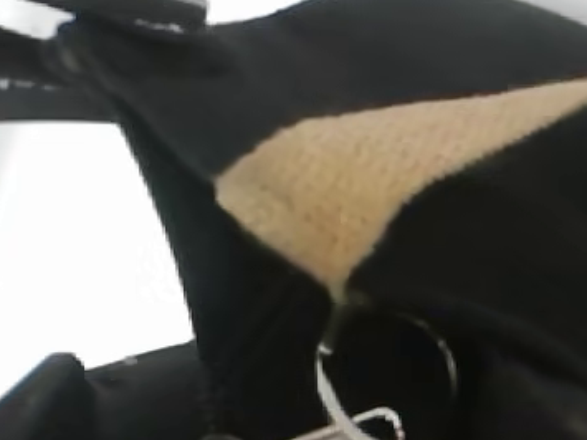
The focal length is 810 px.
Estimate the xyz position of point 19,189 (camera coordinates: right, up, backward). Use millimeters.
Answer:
(-138, 15, -410)

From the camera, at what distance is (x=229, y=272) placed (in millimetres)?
123

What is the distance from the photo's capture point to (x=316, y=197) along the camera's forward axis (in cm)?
11.7

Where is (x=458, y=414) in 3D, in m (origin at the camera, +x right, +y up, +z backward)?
(0.023, -0.027, -0.112)

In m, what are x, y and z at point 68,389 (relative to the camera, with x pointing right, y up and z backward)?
(-0.029, -0.022, -0.105)

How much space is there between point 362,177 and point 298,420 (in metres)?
0.037

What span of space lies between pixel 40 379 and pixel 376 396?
46 millimetres

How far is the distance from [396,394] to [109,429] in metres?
0.054

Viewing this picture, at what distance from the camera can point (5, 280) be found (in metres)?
0.423

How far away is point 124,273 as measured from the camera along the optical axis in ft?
1.229

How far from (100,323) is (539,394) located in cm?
31.4

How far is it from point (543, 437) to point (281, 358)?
0.040m

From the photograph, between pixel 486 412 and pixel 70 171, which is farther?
pixel 70 171

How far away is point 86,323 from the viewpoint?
39.2 centimetres

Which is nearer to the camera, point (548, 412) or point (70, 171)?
point (548, 412)

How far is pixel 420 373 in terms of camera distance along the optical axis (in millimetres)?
113

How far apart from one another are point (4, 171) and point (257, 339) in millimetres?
329

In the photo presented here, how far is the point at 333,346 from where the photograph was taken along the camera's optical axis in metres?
0.115

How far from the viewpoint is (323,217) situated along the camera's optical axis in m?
0.116

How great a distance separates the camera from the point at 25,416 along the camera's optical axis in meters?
0.096
